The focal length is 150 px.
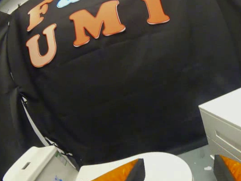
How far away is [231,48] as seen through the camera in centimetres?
91.4

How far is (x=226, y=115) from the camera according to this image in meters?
0.308

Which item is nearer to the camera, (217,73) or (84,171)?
(84,171)

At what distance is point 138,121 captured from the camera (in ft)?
3.796

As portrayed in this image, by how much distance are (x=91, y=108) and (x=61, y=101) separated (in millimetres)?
299

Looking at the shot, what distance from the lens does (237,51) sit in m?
0.874

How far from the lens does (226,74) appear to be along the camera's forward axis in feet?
3.151

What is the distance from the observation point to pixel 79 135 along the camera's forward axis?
4.290ft

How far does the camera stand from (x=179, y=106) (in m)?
1.079

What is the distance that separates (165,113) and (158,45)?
1.980 feet

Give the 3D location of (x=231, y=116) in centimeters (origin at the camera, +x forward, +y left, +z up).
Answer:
(28.8, -27.3, -7.6)

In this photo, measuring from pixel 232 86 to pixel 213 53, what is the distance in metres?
0.374

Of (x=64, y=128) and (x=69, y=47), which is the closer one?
(x=69, y=47)

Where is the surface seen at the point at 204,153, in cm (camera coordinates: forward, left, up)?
(97.1, -65.8, -60.7)

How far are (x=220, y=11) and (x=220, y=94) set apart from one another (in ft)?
2.834

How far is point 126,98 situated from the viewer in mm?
1121

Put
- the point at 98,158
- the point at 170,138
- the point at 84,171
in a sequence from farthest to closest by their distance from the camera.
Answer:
the point at 98,158, the point at 170,138, the point at 84,171
